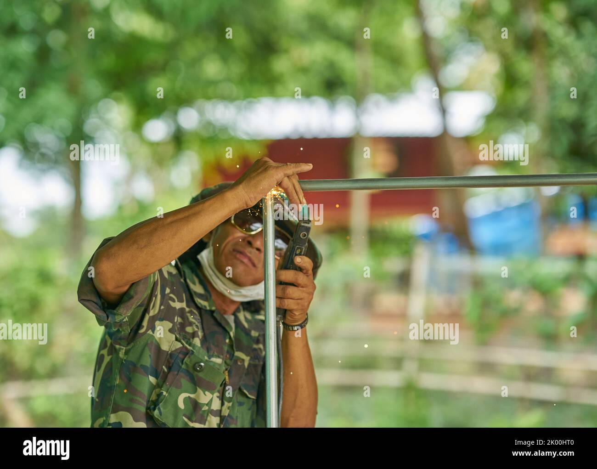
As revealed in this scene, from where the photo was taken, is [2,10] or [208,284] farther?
[2,10]

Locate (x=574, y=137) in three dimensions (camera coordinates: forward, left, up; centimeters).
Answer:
(661, -300, 106)

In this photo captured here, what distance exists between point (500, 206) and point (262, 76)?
3970 mm

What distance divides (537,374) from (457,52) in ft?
14.0

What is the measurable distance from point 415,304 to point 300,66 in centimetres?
341

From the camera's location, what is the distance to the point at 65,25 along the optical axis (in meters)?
5.91

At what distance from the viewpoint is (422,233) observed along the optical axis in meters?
8.83

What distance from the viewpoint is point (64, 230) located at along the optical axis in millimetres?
7961

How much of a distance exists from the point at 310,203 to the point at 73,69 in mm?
5133

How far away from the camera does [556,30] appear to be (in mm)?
6559

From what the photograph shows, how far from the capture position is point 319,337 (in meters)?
7.36

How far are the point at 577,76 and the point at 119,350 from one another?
6220 mm

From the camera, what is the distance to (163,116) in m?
6.61

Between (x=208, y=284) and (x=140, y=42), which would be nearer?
(x=208, y=284)

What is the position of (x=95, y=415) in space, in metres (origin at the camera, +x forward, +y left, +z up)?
(1.70, 0.57, -0.50)

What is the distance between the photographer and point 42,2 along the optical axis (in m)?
5.74

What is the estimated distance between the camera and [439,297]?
774 cm

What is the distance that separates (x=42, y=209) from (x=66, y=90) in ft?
10.0

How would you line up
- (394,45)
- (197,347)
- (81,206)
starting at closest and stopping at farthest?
(197,347) < (81,206) < (394,45)

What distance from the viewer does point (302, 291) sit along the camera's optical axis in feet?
5.16

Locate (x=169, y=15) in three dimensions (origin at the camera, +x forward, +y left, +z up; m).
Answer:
(6.19, 1.31, 2.23)

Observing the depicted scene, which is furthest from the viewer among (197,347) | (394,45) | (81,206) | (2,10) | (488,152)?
(394,45)
